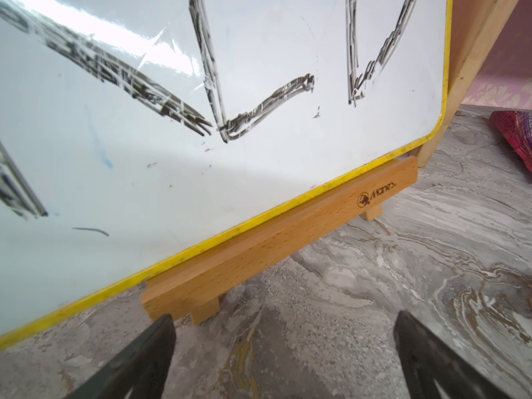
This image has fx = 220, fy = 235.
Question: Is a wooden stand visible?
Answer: yes

